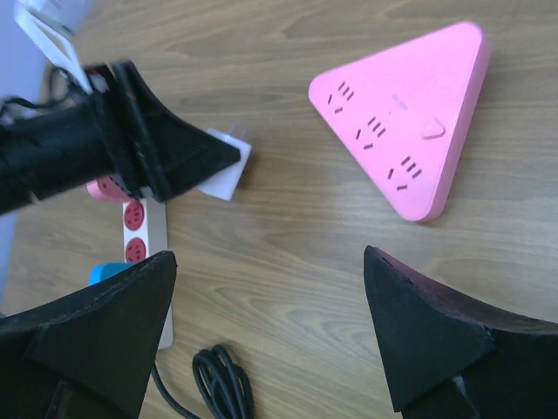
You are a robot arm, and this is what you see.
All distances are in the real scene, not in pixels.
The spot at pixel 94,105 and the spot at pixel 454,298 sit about 236 mm from each other.
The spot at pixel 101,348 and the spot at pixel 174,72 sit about 424 mm from each other.
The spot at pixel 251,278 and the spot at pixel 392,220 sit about 150 mm from each other.
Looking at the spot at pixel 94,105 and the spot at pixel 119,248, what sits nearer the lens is the spot at pixel 94,105.
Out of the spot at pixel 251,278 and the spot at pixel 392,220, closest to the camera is the spot at pixel 392,220.
